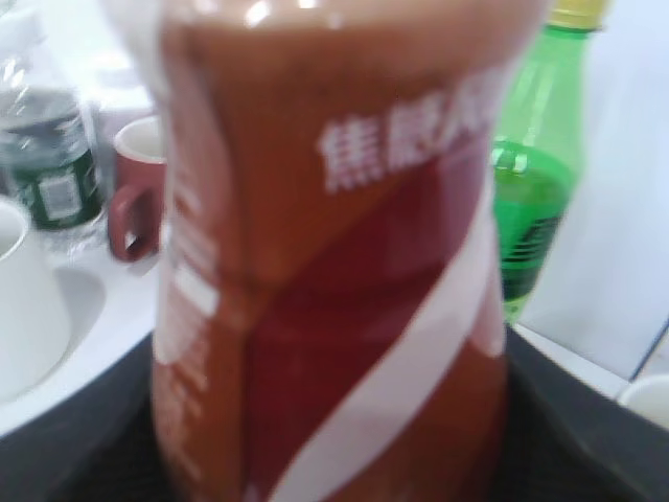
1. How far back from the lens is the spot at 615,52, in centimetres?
Maybe 23.8 cm.
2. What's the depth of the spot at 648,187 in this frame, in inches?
10.2 in from the camera.
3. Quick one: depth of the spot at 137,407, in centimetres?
The camera is 7.8 cm from the spot at 137,407.
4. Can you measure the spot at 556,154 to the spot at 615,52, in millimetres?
About 75 mm, straight-line.
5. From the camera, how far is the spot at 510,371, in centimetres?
It's about 8.6 cm away.
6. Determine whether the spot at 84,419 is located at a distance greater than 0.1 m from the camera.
no
